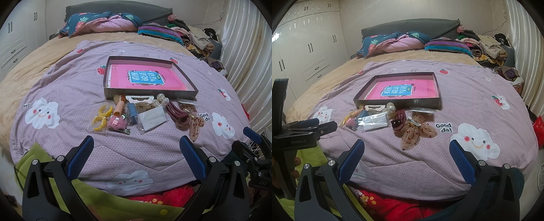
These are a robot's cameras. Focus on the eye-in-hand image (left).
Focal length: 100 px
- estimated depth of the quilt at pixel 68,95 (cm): 26.4
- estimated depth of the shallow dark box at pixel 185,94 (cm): 30.9
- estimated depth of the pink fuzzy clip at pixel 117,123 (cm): 21.1
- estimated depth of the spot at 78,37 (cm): 86.7
